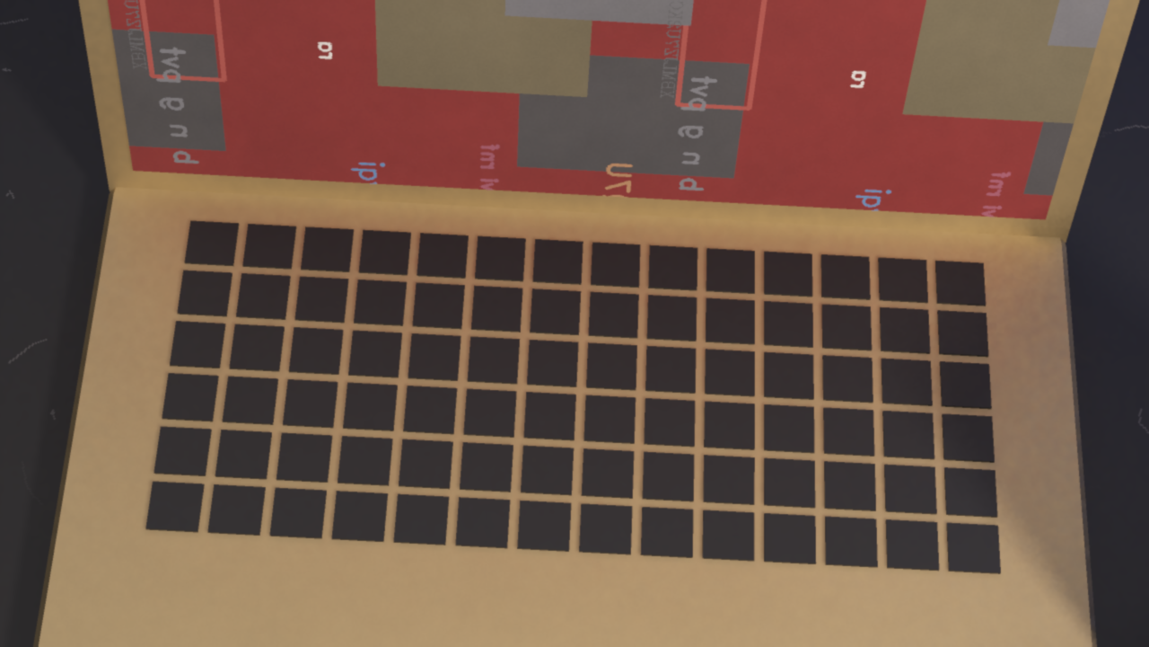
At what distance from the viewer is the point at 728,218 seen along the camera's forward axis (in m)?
0.755

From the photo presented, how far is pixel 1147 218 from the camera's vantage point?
77.6cm

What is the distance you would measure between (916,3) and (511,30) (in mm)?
123

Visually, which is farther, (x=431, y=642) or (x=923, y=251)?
(x=923, y=251)

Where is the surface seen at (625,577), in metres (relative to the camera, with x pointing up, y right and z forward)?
(-0.078, 0.016, 0.691)

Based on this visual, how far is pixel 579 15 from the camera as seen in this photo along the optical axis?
689 mm

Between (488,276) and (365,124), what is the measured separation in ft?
0.209

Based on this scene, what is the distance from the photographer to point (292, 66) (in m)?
0.708

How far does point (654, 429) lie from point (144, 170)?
190 millimetres

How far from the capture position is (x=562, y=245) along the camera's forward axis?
2.450 feet

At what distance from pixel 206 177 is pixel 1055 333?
0.931 feet

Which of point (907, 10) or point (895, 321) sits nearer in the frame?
point (907, 10)

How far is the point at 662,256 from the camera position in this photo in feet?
2.448

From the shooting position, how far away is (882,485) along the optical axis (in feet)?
2.327

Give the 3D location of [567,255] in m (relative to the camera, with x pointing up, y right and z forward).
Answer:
(0.022, -0.002, 0.745)

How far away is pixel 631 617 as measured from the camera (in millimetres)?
685
